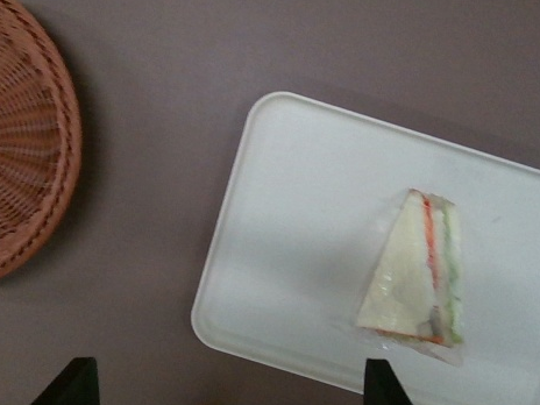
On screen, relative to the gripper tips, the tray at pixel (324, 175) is higher.
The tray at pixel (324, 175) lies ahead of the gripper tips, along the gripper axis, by 284 mm.
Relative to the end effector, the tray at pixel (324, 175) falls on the right.
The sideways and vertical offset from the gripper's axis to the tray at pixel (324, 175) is 67 mm right and 48 mm up.
